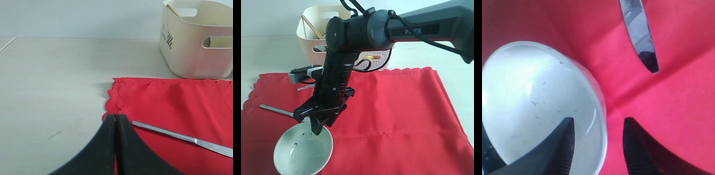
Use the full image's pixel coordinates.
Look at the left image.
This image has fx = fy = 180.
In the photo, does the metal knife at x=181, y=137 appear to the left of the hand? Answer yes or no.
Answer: no
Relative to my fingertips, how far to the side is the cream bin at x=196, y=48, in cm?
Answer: Looks like 16.9 cm to the right.
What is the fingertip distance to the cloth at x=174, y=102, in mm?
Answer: Approximately 278 mm.
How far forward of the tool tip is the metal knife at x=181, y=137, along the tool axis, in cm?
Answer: 15.1 cm from the fingertips.
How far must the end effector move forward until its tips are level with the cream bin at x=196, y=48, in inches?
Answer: About 11.0 in.
